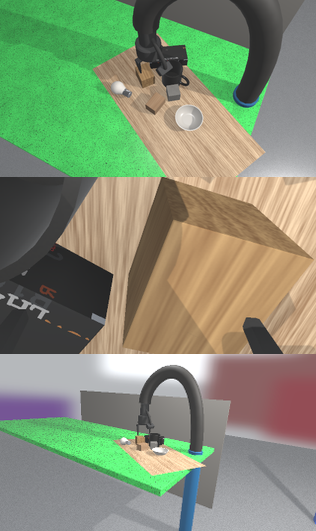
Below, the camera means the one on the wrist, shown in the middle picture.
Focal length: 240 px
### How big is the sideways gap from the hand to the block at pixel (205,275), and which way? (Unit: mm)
25 to the right

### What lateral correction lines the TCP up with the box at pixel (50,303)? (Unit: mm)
40 to the left

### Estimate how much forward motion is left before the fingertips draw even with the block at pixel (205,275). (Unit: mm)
5

